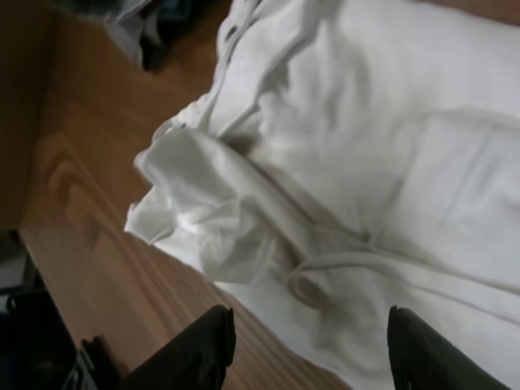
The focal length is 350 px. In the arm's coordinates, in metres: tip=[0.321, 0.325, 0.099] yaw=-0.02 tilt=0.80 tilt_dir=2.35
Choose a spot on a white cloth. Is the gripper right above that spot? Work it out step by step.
White cloth: at (436, 187)
Where the gripper would land: (436, 278)
Error right in the picture: about 0.001 m
Error up in the picture: about 0.047 m
Picture right, in the arm's axes = (cos(yaw), sin(yaw)) = (cos(-0.02), sin(-0.02)) = (1.000, -0.020)
Picture up, in the arm's axes = (-sin(yaw), cos(yaw)) = (0.020, 1.000)
Move = error right * picture right + error up * picture up = 0.001 * (1.000, -0.020) + 0.047 * (0.020, 1.000) = (0.002, 0.047) m
Goal = tip + move = (0.321, 0.325) + (0.002, 0.047) = (0.323, 0.372) m
Distance to move = sqrt(0.002^2 + 0.047^2) = 0.047 m
Lined up (within 0.02 m)? 0.047 >= 0.02, so no
